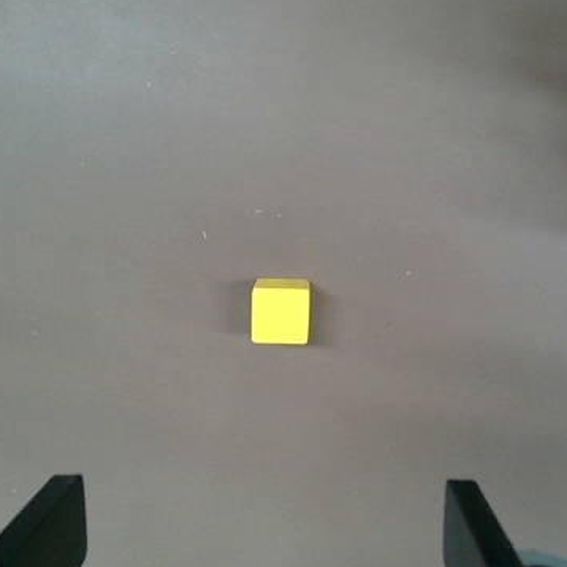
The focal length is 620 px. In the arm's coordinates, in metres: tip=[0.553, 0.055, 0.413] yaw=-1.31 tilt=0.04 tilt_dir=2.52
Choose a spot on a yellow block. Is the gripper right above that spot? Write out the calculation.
Yellow block: at (281, 301)
Where the gripper would land: (307, 273)
Error right in the picture ≈ -0.022 m
Error up in the picture ≈ -0.017 m
Picture right, in the arm's axes = (cos(yaw), sin(yaw)) = (cos(-1.31), sin(-1.31)) = (0.258, -0.966)
Picture up, in the arm's axes = (-sin(yaw), cos(yaw)) = (0.966, 0.258)
Move = error right × picture right + error up × picture up = -0.022 × (0.258, -0.966) + (-0.017) × (0.966, 0.258) = (-0.022, 0.017) m
Target = tip + move = (0.553, 0.055) + (-0.022, 0.017) = (0.531, 0.072) m
Distance to move = √((-0.022)² + 0.017²) = 0.028 m
Lined up (within 0.02 m)? 0.028 ≥ 0.02, so no
